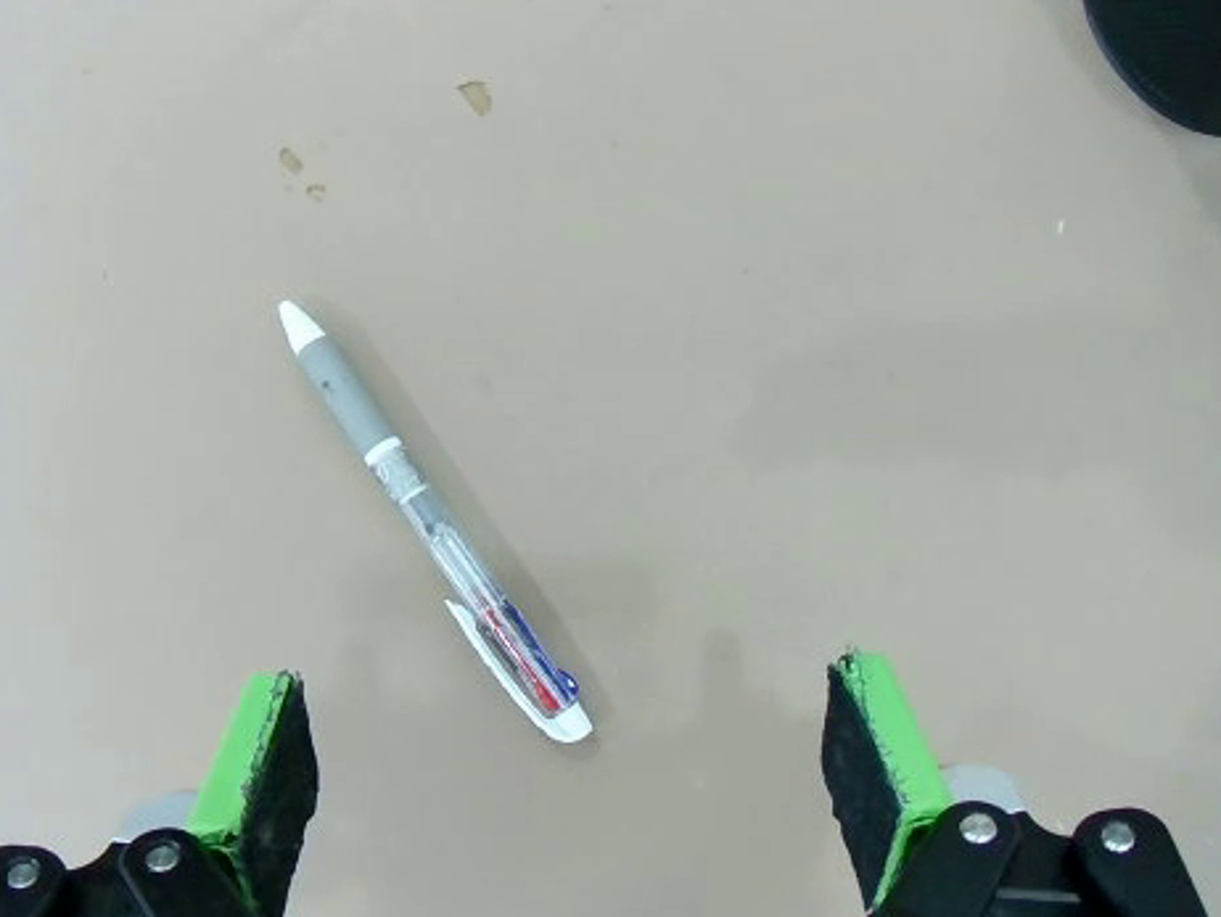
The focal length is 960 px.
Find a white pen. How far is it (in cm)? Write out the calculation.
Location: (432, 532)
Opposite edges: (277, 315), (579, 742)
Size in the image = sqrt((579 - 277)^2 + (742 - 315)^2) = 523 px
Real size ≈ 14.2 cm
Depth = focal length * real size / size in the image = 960 * 14.2 / 523 = 26.1 cm
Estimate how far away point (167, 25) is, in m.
0.281
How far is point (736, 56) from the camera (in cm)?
25.3
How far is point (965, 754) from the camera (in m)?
0.224
